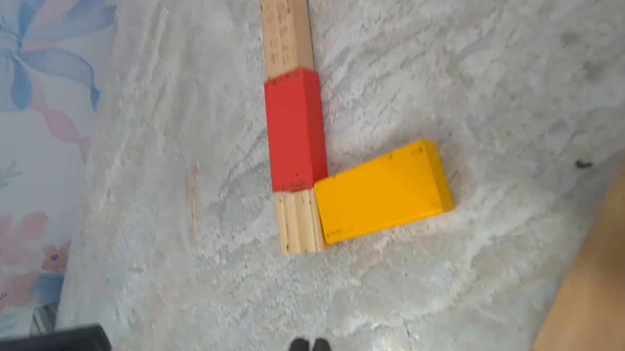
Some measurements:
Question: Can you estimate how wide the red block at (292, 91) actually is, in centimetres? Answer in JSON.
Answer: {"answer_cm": 3.2}

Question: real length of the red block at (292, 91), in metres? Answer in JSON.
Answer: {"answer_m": 0.060}

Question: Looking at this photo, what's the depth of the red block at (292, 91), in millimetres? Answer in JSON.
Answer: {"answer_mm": 194}

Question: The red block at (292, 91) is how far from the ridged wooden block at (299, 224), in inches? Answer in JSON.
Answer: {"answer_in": 2.6}

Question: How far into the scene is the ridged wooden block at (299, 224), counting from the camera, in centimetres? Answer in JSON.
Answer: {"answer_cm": 18.8}

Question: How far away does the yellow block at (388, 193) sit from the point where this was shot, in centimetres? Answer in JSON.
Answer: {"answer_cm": 15.6}

